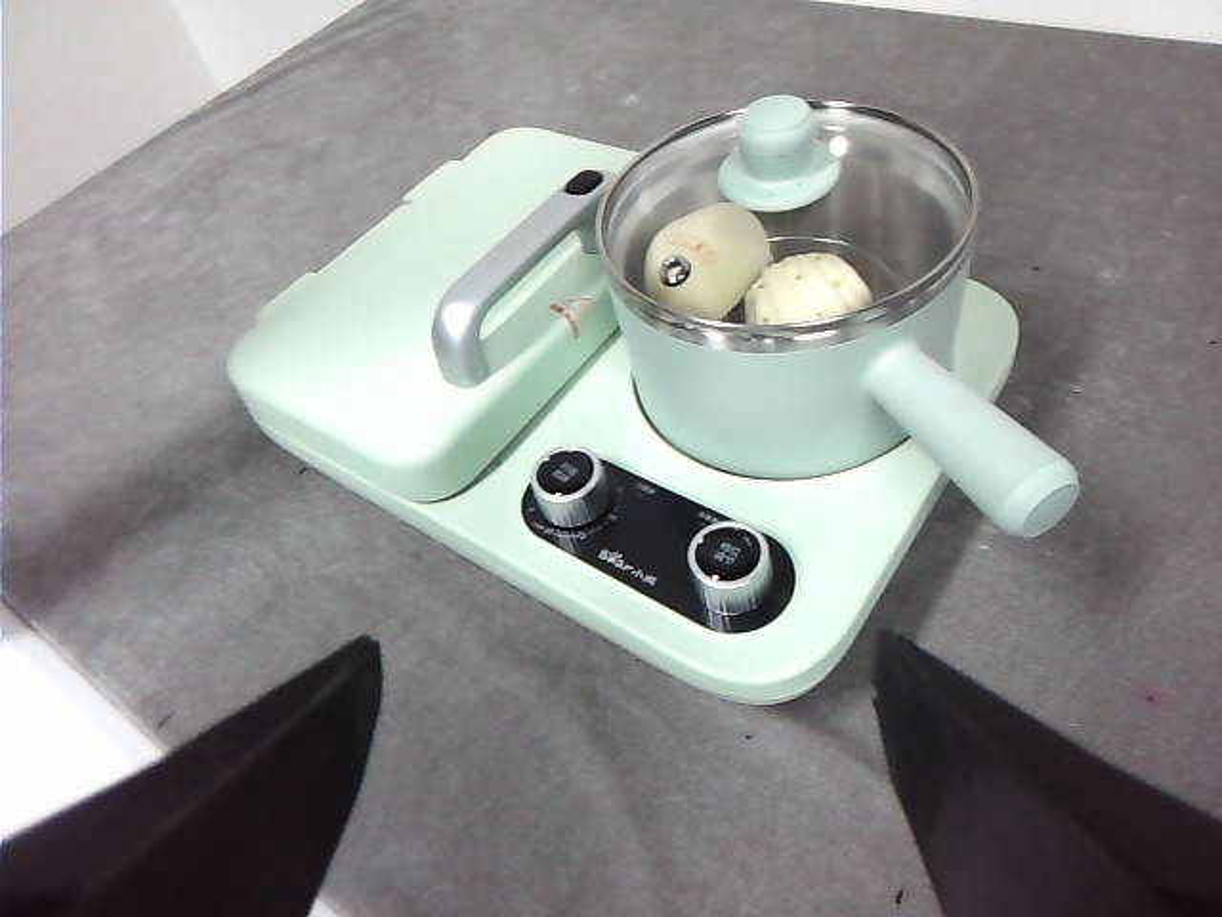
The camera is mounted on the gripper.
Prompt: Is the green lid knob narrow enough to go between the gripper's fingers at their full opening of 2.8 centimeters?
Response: No

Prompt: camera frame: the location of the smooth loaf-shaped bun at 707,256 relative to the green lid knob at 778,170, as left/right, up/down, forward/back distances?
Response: Left by 2.4 centimeters, down by 2.4 centimeters and forward by 3.9 centimeters

